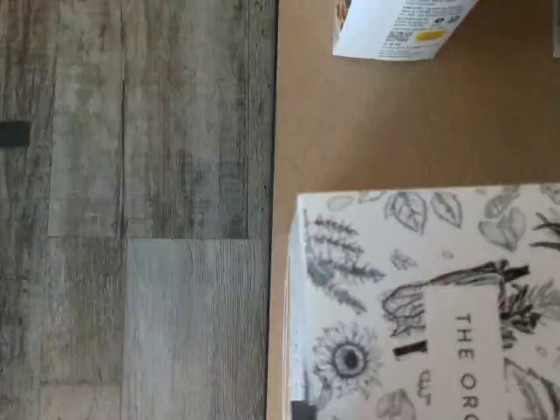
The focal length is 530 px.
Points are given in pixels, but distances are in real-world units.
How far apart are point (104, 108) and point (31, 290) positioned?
133 mm

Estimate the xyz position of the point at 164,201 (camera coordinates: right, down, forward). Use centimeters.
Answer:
(-8.6, -1.2, 36.7)

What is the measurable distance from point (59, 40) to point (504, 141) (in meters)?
0.30

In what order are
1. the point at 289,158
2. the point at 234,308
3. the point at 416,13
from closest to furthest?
the point at 416,13
the point at 289,158
the point at 234,308

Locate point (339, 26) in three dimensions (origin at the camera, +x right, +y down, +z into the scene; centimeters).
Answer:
(2.7, -9.9, 27.3)

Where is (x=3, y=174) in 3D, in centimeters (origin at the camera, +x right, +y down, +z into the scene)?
(-19.5, -3.1, 36.4)

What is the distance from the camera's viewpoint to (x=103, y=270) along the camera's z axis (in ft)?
1.18

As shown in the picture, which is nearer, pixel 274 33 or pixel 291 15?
pixel 291 15

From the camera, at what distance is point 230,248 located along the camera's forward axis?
36.6 cm

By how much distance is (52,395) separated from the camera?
352mm

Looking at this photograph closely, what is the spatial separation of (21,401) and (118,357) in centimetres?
6.9

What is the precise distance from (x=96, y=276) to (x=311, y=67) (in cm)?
19.9

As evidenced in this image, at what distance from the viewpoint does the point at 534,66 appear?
1.000ft

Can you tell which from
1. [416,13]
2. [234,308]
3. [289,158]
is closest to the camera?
[416,13]

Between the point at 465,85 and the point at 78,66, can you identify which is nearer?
the point at 465,85

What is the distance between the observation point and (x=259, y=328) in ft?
1.19

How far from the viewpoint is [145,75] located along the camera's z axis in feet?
1.23

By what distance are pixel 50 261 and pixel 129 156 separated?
8.9 cm

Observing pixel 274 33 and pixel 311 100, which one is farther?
pixel 274 33

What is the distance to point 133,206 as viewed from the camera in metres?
0.36

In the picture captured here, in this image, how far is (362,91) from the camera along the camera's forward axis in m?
0.30

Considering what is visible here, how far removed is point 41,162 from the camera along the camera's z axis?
1.199ft

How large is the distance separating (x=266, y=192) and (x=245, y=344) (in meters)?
0.10
